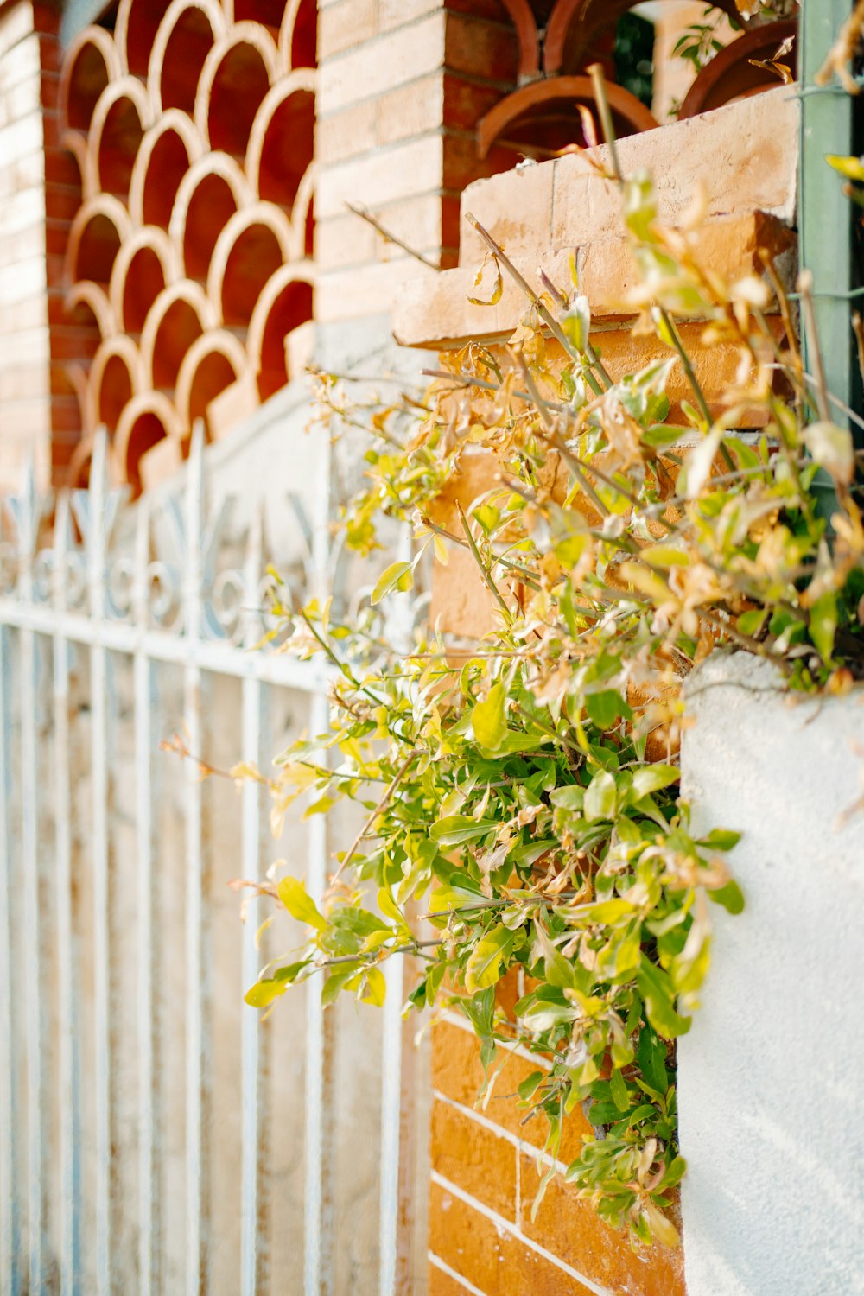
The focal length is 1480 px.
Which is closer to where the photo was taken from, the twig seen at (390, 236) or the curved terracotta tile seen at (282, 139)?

The twig

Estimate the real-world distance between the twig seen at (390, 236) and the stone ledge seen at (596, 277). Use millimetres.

231 millimetres

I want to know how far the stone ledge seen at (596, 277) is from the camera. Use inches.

45.8 inches

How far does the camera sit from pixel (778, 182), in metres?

1.092 metres

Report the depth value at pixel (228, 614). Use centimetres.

181.2 centimetres

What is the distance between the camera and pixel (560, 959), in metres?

1.049 metres

